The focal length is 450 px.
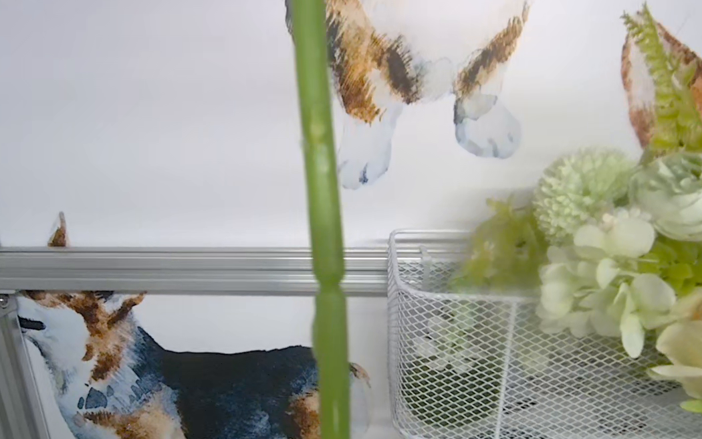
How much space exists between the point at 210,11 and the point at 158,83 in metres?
0.069

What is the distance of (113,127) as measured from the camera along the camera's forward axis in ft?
1.290

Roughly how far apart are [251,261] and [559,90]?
0.284m

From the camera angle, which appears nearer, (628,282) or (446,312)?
(628,282)

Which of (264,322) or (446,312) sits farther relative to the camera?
(264,322)

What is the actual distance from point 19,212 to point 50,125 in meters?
0.084

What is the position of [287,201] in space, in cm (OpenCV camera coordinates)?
(-5.7, -1.3, 39.9)

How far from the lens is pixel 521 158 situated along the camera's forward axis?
389 mm

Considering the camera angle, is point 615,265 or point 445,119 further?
point 445,119

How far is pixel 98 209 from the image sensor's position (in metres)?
0.407

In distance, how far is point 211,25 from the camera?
376 millimetres

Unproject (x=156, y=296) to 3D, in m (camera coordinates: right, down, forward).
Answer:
(-0.188, 0.070, 0.422)

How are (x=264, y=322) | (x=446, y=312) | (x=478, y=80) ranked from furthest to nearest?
1. (x=264, y=322)
2. (x=478, y=80)
3. (x=446, y=312)

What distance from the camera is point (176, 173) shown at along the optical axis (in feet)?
1.306

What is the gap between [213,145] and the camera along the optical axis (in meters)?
0.393

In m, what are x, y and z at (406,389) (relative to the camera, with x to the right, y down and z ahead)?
(0.037, 0.110, 0.298)

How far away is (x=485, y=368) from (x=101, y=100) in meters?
0.364

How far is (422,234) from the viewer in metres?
0.395

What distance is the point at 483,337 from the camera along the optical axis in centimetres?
27.1

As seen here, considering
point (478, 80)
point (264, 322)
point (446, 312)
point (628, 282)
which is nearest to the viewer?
point (628, 282)

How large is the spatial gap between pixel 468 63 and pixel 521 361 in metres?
0.222

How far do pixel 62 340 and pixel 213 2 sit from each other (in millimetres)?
334

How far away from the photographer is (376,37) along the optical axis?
1.231 ft
